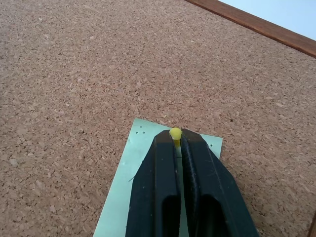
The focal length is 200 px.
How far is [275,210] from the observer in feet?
0.299

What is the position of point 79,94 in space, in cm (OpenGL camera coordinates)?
(-4.8, 1.6, -12.4)

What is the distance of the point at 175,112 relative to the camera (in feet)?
0.387

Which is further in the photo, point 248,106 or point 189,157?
point 248,106

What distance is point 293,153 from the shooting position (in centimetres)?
10.6

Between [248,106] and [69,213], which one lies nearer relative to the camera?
[69,213]

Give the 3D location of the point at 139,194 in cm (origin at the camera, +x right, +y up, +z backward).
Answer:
(-0.5, -2.4, -6.1)

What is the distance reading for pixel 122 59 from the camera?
0.141m

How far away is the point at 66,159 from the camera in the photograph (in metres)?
0.102

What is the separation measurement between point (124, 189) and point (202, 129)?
0.054 metres

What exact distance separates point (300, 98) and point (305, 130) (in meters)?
0.025

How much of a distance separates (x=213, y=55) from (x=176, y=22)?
4.8cm

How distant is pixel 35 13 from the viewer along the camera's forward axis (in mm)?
168

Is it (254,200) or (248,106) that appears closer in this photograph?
(254,200)

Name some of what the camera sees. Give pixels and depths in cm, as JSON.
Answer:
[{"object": "green note", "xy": [123, 197], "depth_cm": 9.2}, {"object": "yellow pushpin", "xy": [175, 132], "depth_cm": 9.5}]

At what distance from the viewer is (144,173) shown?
0.070 m

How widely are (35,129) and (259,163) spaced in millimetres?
125

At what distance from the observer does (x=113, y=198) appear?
0.301 feet
